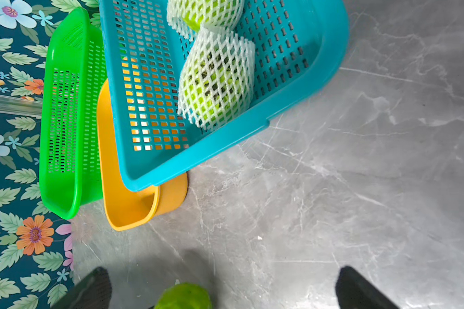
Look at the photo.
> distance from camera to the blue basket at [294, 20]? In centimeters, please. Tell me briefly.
24.8 cm.
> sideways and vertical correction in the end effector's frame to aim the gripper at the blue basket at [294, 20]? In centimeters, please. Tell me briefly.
You'd move 8.1 cm right and 9.2 cm up.
